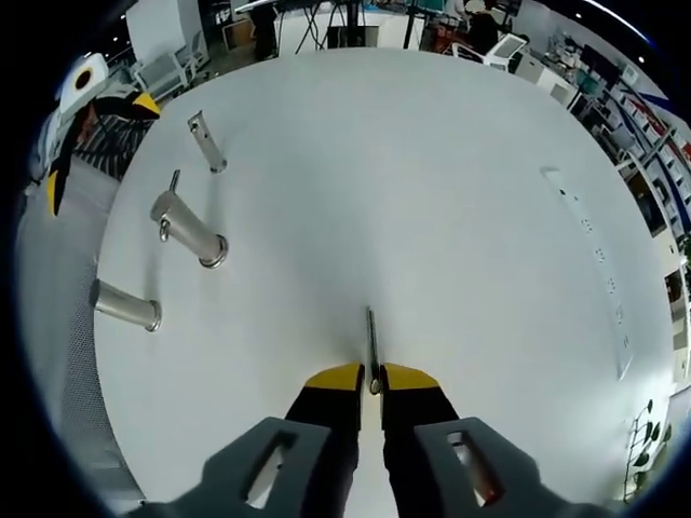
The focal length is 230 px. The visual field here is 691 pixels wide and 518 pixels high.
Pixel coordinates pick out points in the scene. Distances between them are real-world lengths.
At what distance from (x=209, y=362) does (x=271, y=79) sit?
0.397 metres

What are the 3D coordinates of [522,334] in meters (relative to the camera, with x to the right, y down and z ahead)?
(0.120, 0.051, 0.133)

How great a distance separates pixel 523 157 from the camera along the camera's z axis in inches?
8.40

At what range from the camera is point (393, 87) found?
0.819 ft

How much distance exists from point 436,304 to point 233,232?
15.3cm

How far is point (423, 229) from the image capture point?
0.526 feet

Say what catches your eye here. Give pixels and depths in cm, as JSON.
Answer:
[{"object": "loose cotter", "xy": [369, 340], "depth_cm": 12.9}]

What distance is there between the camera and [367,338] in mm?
130

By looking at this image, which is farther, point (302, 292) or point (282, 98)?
point (282, 98)

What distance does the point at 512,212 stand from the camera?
17.4 cm

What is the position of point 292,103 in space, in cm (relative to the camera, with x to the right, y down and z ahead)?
(-8.4, -20.0, 22.3)

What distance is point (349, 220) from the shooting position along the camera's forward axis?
16.0cm

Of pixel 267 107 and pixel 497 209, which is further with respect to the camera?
pixel 267 107

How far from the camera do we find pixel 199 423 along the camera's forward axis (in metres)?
0.099

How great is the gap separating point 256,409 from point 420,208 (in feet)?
0.592

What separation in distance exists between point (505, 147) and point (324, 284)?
0.269m

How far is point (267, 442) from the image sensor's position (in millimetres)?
46

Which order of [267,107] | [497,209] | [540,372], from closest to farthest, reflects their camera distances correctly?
1. [540,372]
2. [497,209]
3. [267,107]
